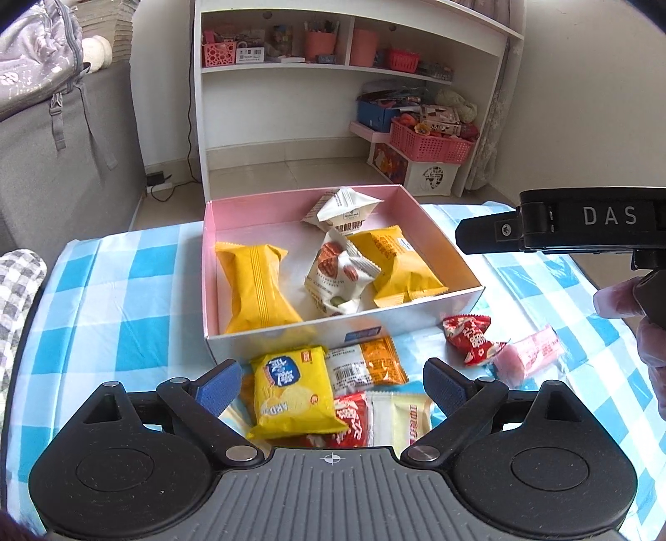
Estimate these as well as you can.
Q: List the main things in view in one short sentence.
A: A black gripper, a pink and white box, several snack packets, a blue and white checked cloth and a white shelf unit are in view.
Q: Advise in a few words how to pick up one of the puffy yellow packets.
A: Grip gently, without crushing it.
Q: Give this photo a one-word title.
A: Snacks
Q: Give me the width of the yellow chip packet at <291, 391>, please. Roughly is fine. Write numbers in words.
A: Fifty-two millimetres.
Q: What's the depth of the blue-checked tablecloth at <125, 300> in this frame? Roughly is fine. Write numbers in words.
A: Two hundred sixty-nine millimetres.
